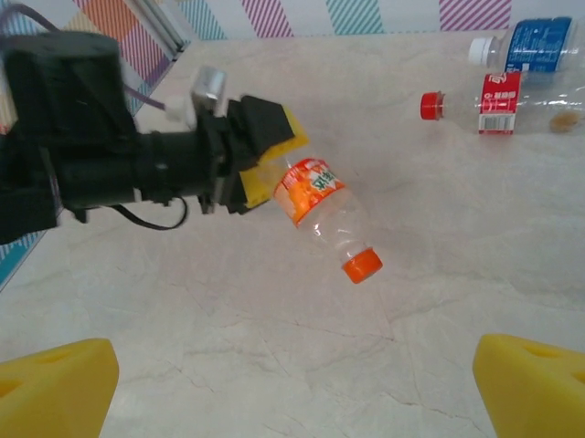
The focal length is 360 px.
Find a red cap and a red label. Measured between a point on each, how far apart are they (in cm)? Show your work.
Red cap: at (431, 102), depth ≈ 39.2 cm
Red label: at (500, 93), depth ≈ 34.4 cm
Offset in the image plane ≈ 4.8 cm
Depth offset = 39.2 − 34.4 = 4.8 cm
Straight-line distance = √(offset in the image plane² + depth offset²) = √(4.8² + 4.8²) = 6.8 cm
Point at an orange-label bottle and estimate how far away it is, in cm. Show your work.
Position in the image: (309, 182)
Edge pixels: (282, 207), (328, 168)
Size in pixels = √((328 − 282)² + (207 − 168)²) = 60 px
Real size ≈ 5.5 cm
Depth = focal length × real size / size in pixels = 360 × 5.5 / 60 = 33.0 cm
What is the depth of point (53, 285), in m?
0.56
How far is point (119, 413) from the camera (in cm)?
40.2
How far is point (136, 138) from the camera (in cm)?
27.0
